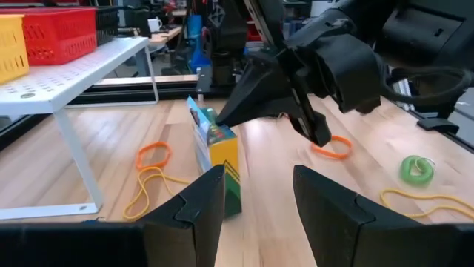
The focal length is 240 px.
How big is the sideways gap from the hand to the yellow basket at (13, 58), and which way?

left: 239mm

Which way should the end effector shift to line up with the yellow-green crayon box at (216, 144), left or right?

left

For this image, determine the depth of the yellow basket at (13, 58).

approximately 241mm

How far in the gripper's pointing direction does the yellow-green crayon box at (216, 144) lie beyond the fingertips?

approximately 94mm

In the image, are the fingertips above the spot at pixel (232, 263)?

yes

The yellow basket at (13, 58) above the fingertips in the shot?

yes

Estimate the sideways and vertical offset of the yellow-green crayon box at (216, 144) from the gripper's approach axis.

left: 30mm; down: 22mm

